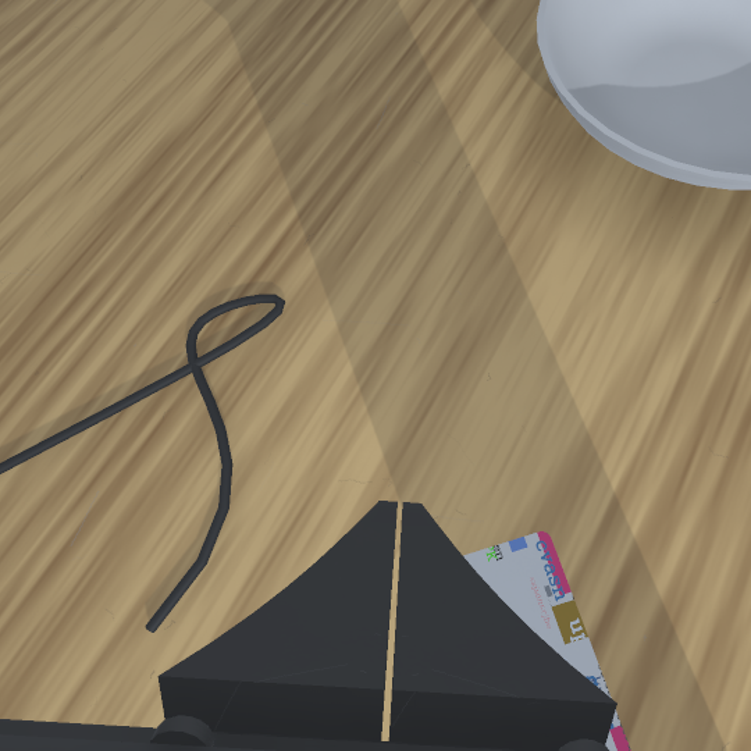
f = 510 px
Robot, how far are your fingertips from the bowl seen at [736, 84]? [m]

Around 0.280 metres to the bowl seen at [736, 84].

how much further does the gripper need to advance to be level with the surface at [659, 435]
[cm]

Roughly 10.0 centimetres ahead of the tips.

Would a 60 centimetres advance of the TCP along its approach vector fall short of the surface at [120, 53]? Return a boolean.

false

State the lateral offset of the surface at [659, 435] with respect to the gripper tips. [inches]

Roughly 3.8 inches right.

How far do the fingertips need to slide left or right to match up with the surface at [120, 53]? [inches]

Best guess: 6.7 inches left.

